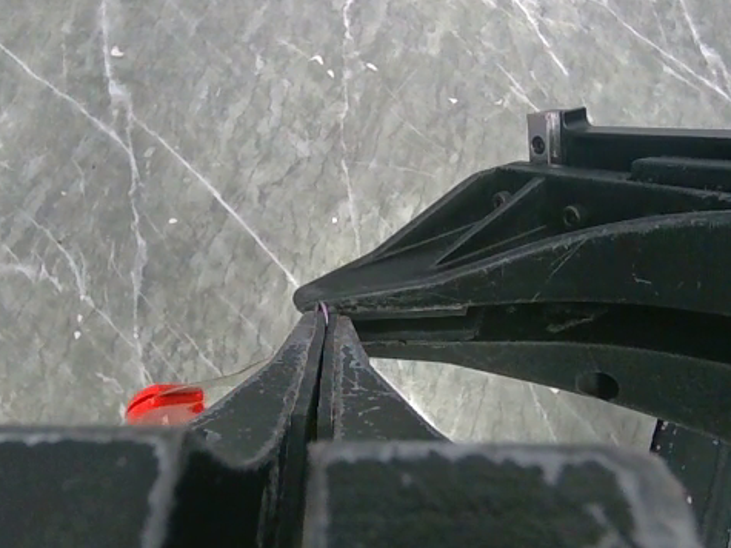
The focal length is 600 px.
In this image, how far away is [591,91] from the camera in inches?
18.57

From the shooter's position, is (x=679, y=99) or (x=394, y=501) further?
(x=679, y=99)

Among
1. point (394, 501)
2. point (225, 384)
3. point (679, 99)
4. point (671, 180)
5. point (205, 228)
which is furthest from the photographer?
point (679, 99)

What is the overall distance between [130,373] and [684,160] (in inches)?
12.91

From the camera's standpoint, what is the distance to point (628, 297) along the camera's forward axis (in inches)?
5.34

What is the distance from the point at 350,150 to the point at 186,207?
0.397ft

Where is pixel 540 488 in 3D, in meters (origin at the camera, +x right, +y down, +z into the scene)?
(0.009, 0.012, 0.033)

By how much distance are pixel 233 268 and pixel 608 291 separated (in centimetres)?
29.5

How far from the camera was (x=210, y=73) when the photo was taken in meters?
0.436

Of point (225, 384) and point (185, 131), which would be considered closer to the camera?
point (225, 384)

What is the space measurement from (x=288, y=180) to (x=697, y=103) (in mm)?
334

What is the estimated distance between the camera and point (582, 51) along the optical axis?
48.2cm

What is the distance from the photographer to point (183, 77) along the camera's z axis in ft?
1.418

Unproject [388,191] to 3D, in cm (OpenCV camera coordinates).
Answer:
(1.6, -5.8, 42.5)

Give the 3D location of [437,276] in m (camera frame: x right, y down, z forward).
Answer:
(0.019, 0.000, 0.159)

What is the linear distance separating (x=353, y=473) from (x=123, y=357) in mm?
371

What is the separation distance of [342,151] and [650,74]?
26.3 centimetres

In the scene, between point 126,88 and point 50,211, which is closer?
point 50,211

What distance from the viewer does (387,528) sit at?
0.104 ft

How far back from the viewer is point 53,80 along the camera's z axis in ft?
1.375

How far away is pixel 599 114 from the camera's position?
1.529 feet

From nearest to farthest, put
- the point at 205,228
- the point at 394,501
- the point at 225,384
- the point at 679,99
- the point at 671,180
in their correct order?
the point at 394,501
the point at 671,180
the point at 225,384
the point at 205,228
the point at 679,99

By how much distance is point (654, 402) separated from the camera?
0.144 meters
